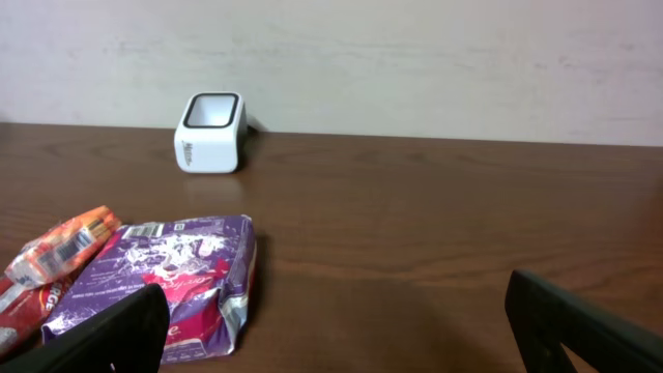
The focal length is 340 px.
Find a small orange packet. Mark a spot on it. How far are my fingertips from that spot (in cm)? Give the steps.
Where the fingertips would meet: at (327, 308), depth: about 9.5 cm
Small orange packet: at (54, 254), depth: about 26.2 cm
Ahead = object depth - fingertip depth = 26.2 - 9.5 = 16.7 cm
Right of the fingertips: about -21.5 cm
Down from the fingertips: about 2.0 cm
Distance = sqrt(ahead^2 + right^2 + down^2) = sqrt(16.7^2 + (-21.5)^2 + 2.0^2) = 27.3 cm
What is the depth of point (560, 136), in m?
0.568
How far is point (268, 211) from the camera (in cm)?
40.6
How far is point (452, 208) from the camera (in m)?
0.410
